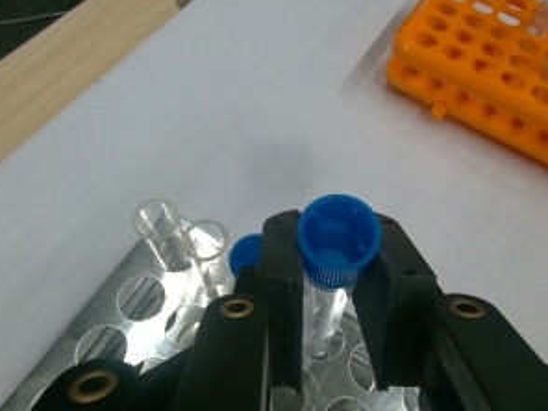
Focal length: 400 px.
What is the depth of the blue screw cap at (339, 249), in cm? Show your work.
Actual size ≈ 2.1 cm
Edge pixels: (339, 195), (339, 287)
Size in the image = 287 − 195 = 92 px
Distance from the camera = focal length × actual size ÷ size in the image = 400 × 2.1 ÷ 92 = 9.1 cm
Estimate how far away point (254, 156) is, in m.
0.287
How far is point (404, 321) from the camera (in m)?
0.078
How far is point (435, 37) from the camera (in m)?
0.291
